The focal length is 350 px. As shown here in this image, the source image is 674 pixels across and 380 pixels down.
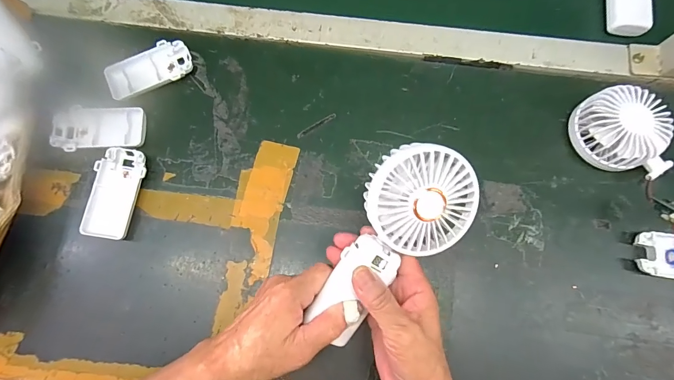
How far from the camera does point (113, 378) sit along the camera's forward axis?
0.330 m

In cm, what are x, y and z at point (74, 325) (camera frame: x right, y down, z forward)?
(-25.9, 13.3, 34.3)

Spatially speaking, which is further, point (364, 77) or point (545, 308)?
point (364, 77)

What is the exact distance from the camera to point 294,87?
40.9 centimetres

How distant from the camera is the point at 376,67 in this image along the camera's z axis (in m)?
0.412

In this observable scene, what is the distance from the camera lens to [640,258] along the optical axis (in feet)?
1.157

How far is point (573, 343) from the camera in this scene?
34.5 centimetres

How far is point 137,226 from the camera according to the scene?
0.363 m

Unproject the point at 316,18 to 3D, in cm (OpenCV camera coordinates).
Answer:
(-2.5, -20.8, 42.3)

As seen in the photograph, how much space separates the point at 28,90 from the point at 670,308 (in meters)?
0.695

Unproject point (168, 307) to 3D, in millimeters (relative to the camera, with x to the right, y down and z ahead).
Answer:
(-168, 116, 347)

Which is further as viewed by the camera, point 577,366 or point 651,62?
point 651,62

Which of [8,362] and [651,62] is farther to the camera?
[651,62]

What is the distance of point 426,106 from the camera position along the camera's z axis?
40.8cm

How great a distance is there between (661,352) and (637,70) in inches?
12.04

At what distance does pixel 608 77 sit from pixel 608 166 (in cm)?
11.8

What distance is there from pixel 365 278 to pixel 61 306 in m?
0.313

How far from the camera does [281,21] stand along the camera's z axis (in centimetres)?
42.2

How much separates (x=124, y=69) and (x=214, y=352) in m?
0.322

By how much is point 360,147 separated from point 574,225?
24.4 centimetres

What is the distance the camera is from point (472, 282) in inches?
14.07
